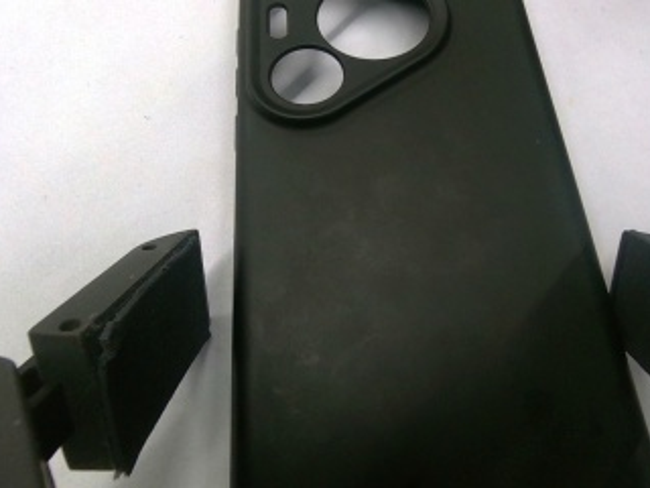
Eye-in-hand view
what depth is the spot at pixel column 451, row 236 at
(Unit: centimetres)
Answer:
9.2cm.
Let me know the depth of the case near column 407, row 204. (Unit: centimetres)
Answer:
That's 9.5cm.
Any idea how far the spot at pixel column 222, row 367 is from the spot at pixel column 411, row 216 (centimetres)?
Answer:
Best guess: 5.1cm.
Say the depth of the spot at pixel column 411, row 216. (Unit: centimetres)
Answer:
I'd estimate 9.4cm.
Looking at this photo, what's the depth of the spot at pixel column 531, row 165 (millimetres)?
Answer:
The depth is 96mm.
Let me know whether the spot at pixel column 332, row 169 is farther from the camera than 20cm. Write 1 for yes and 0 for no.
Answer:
0
